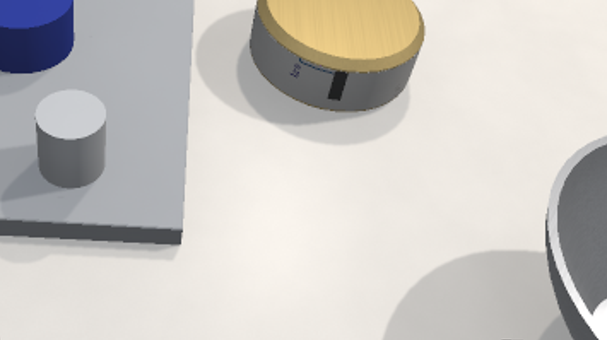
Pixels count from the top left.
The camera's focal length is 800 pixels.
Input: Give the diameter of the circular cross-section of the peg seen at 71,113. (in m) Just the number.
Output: 0.026
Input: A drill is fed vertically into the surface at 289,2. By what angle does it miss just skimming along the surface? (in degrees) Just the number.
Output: 90
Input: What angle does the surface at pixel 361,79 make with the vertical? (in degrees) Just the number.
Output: 2
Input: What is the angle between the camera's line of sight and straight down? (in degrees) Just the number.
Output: 42
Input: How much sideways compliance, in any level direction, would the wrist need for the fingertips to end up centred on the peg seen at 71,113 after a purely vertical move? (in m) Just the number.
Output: 0.164
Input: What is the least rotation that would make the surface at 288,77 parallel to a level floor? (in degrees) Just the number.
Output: 90
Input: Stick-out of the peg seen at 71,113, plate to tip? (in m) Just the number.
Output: 0.029
